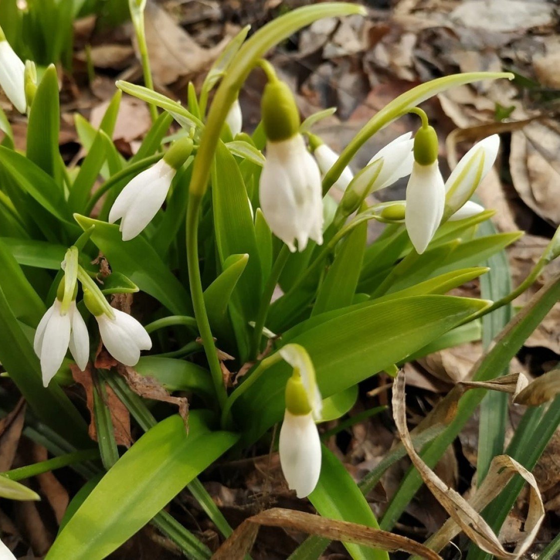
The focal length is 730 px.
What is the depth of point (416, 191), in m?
0.160
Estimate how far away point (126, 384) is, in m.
0.208
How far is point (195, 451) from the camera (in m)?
0.194
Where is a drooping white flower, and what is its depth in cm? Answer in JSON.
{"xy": [301, 425], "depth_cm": 14.2}
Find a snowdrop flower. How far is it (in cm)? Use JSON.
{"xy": [289, 173], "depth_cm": 13.2}
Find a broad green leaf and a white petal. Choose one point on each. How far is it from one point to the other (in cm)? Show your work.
Broad green leaf: pixel (358, 358), depth ≈ 18.5 cm
White petal: pixel (424, 204), depth ≈ 16.2 cm
Difference in the image plane ≈ 3.8 cm
Depth difference = 18.5 - 16.2 = 2.3 cm
Straight-line distance = √(difference in the image plane² + depth difference²) = √(3.8² + 2.3²) = 4.4 cm
